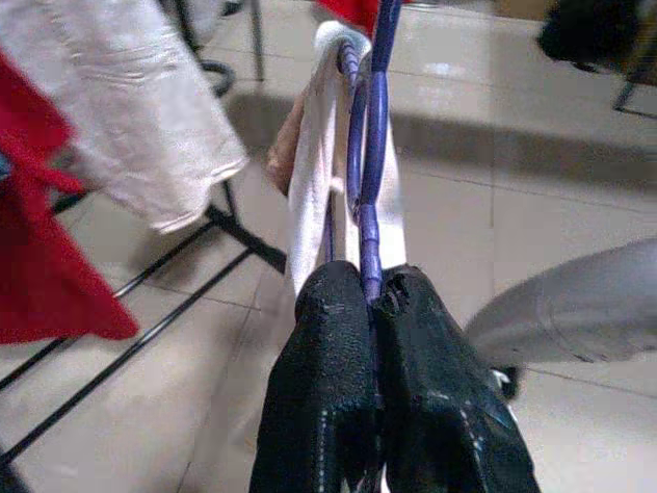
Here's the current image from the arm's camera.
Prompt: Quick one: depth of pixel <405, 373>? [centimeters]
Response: ~6.1 centimeters

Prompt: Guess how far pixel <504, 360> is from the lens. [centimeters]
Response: ~49.3 centimeters

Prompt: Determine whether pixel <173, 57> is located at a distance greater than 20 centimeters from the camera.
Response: yes

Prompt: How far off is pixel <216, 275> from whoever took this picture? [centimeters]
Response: ~101.8 centimeters

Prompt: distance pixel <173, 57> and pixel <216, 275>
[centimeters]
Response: ~58.8 centimeters

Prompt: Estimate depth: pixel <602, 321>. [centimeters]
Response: ~36.0 centimeters

